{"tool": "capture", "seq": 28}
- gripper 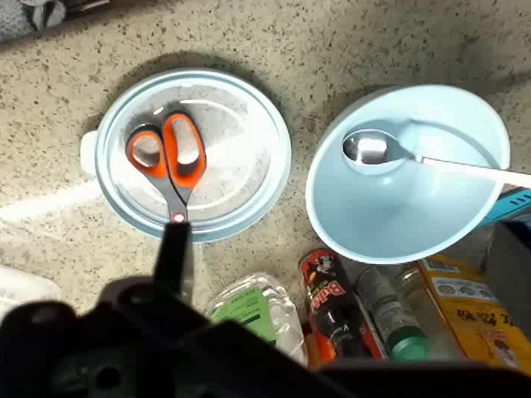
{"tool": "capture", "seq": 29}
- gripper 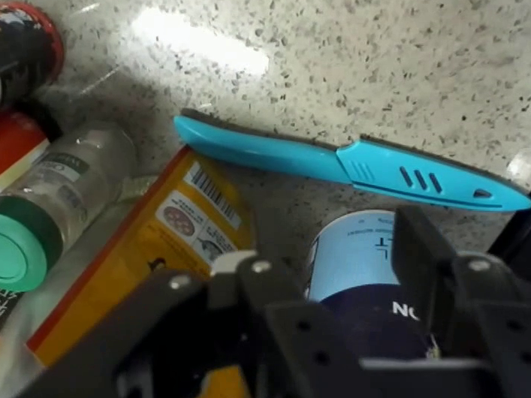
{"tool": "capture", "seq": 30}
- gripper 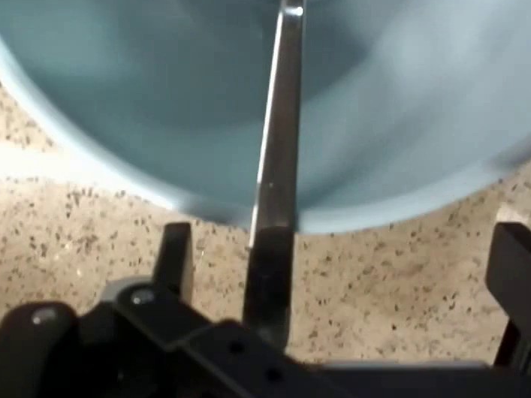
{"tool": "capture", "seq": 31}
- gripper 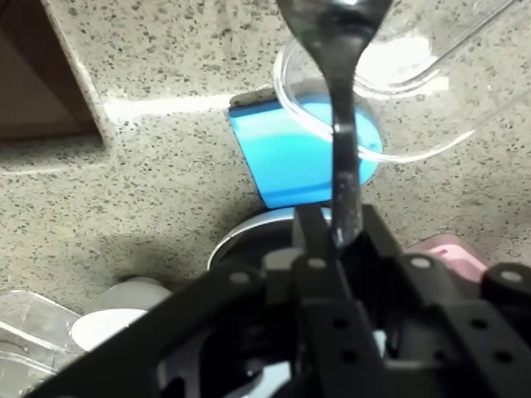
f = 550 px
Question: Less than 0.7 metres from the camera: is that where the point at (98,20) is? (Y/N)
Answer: Y.

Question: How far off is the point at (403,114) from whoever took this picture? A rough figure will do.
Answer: 0.40 metres.

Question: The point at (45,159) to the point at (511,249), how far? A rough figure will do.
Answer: 0.43 metres.

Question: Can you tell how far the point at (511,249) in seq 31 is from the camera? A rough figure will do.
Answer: 0.54 metres.

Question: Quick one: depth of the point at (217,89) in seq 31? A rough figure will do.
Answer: 0.38 metres.

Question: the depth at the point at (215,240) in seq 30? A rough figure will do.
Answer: 0.25 metres.

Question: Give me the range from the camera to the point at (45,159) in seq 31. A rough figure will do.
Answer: 0.44 metres.

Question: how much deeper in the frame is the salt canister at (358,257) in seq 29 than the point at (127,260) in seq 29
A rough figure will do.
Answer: 0.05 metres.

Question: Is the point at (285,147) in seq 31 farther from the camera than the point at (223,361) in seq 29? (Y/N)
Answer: Y.

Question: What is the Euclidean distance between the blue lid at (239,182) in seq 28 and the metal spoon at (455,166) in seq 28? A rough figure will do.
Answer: 0.21 metres.

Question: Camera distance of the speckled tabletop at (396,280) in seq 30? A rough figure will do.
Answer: 0.26 metres.

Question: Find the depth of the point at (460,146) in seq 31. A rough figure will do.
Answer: 0.43 metres.

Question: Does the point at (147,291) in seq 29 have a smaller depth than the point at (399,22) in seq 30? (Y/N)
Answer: Y.

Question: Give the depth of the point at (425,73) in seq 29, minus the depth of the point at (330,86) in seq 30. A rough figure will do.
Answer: 0.09 metres.

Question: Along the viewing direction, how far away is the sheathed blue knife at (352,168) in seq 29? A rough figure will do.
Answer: 0.30 metres.

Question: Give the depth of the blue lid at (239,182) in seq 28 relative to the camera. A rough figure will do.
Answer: 0.56 metres.

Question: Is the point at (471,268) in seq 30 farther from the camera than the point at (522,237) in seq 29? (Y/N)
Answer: N.

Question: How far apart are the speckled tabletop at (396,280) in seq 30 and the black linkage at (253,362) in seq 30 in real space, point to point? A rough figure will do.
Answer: 0.18 metres.

